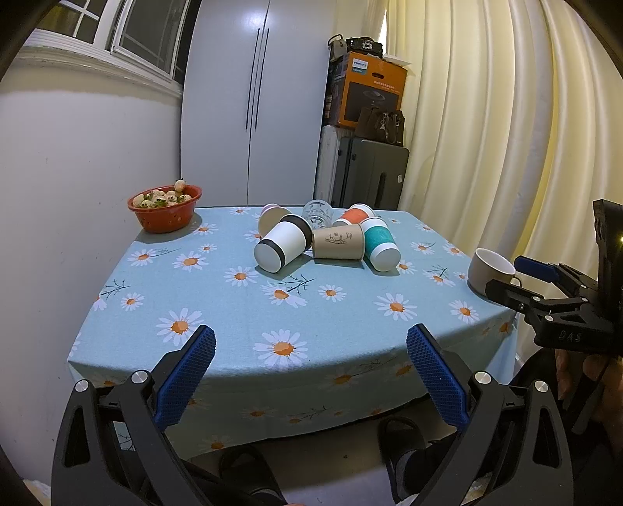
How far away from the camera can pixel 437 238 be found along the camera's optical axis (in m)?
0.611

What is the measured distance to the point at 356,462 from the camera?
435 millimetres

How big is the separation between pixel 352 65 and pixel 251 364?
63.46 inches

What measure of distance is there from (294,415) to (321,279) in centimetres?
22.0

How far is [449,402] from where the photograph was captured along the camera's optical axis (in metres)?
0.065

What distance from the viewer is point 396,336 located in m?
0.293

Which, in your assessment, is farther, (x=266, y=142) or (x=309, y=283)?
(x=266, y=142)

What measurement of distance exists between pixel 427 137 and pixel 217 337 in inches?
56.13

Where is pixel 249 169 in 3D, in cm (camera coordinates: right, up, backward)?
(-45.5, 65.6, -160.1)

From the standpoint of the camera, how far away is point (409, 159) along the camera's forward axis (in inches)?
51.19

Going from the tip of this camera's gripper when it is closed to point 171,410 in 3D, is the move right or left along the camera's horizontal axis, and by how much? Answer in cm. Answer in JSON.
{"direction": "left", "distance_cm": 5.0}

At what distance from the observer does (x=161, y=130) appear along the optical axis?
1.034m

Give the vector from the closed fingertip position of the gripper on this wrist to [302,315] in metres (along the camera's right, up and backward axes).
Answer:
(-0.014, -0.037, -0.184)

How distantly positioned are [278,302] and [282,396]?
128mm

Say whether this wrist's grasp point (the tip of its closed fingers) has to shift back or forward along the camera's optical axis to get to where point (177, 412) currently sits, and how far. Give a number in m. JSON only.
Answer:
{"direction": "back", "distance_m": 0.065}

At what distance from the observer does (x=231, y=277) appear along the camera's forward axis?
1.198 feet

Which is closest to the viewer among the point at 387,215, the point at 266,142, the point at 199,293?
the point at 199,293

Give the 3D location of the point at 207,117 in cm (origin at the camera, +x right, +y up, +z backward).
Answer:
(-71.9, 97.9, -131.5)

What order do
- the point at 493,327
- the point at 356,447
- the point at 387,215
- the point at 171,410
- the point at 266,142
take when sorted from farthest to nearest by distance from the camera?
the point at 266,142 → the point at 387,215 → the point at 356,447 → the point at 493,327 → the point at 171,410

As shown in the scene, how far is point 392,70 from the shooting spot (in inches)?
45.35

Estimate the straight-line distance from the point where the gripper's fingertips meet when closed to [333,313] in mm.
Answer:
199

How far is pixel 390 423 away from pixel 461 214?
1.024 meters

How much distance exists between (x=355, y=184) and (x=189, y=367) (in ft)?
4.516

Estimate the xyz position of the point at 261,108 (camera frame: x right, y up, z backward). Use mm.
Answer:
(-349, 1049, -1386)

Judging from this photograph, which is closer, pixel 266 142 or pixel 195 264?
pixel 195 264

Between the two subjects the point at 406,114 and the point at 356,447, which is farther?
the point at 406,114

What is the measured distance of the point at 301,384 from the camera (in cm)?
25.5
